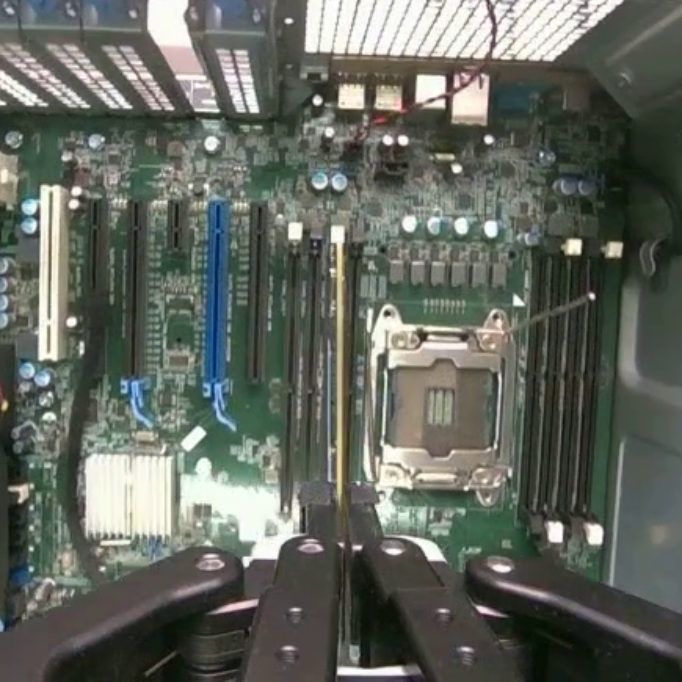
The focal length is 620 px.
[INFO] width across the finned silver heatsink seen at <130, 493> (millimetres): 48
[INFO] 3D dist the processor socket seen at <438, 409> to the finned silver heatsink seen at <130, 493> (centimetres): 16.5
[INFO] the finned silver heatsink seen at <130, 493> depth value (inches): 12.6
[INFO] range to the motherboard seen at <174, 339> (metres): 0.321
